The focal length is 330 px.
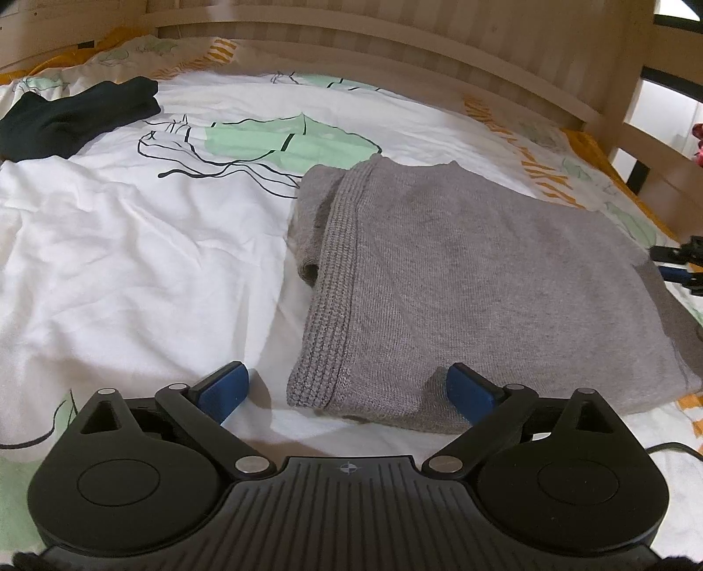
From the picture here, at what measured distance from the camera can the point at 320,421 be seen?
0.116 metres

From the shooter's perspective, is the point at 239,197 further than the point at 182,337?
Yes

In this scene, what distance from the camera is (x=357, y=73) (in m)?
0.745

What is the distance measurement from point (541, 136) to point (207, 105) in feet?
2.987

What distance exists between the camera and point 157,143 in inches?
10.06

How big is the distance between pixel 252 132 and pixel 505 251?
0.288m

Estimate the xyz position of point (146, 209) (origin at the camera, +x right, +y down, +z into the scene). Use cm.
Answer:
(-13.5, -5.7, 18.6)

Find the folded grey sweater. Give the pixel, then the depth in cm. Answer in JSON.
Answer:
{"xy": [461, 281], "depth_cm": 16.8}

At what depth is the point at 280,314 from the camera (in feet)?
0.497

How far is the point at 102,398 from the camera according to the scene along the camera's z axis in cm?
7.4

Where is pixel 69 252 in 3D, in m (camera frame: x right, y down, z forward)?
(-0.167, -0.025, 0.142)

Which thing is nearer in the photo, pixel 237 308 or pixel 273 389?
pixel 273 389

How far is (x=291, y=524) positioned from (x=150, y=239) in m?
0.178

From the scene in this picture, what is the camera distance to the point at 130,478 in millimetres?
47

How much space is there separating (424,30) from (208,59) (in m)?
0.674

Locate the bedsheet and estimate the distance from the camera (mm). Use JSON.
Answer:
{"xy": [132, 246], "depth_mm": 160}

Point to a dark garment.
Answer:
[66, 118]

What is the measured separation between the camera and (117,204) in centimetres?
18.5

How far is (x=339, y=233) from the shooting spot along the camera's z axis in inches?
6.64

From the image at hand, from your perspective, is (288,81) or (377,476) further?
(288,81)
